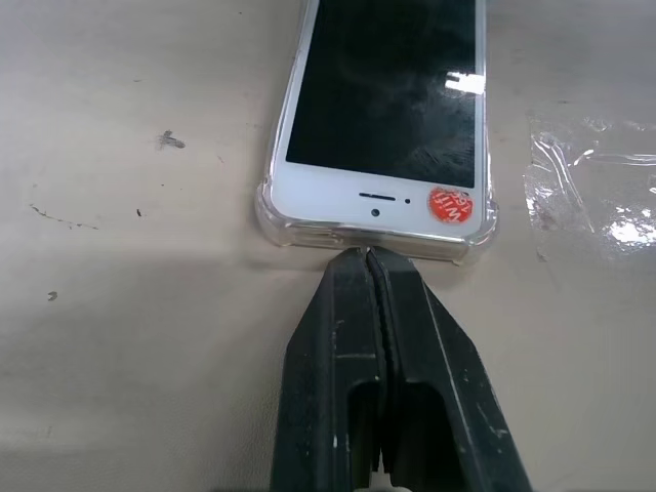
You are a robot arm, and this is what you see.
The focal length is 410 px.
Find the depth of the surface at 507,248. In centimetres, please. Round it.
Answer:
11
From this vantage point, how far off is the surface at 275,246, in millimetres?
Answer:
105
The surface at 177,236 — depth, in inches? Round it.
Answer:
4
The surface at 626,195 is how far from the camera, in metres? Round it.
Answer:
0.12
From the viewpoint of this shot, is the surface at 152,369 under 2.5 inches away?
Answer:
no
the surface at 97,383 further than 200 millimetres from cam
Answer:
no
